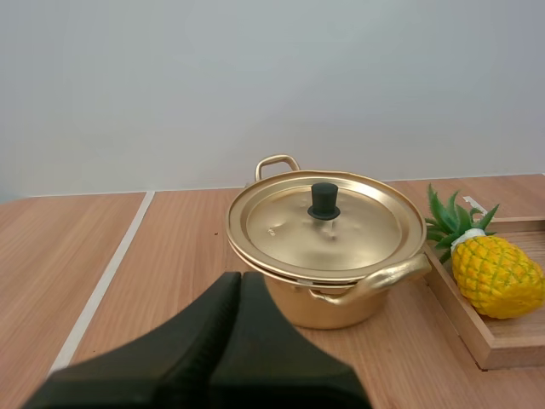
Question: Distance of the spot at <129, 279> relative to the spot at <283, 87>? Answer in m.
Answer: 0.291 m

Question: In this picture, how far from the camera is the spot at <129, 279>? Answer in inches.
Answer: 13.0 in

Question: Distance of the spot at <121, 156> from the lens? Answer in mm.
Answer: 460 mm

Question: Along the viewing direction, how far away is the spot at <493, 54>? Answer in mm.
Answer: 424 mm

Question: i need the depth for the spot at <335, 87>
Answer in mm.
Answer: 432 mm

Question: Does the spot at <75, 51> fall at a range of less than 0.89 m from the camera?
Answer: yes

